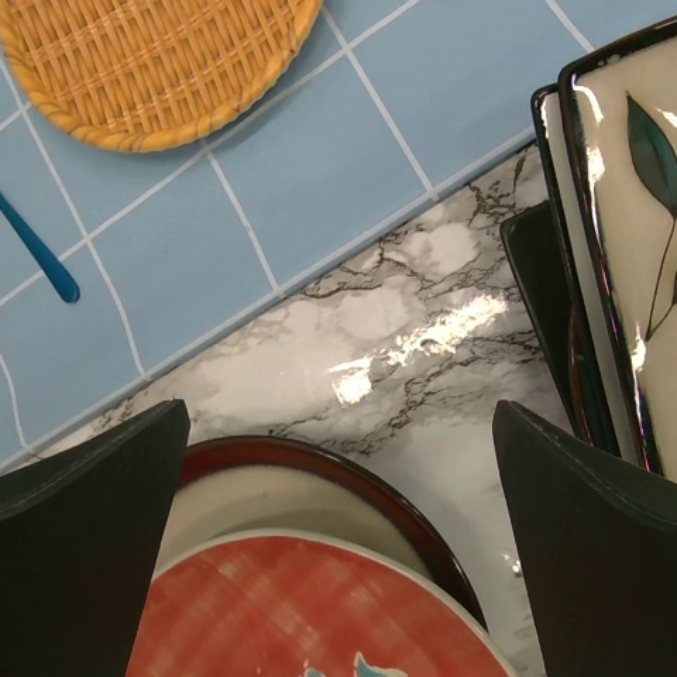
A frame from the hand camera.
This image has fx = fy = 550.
Operator: Of the red-checked plate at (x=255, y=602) and the blue fork, which is nearer to your fingertips? Reply in plain English.
Robot: The red-checked plate, it's closer.
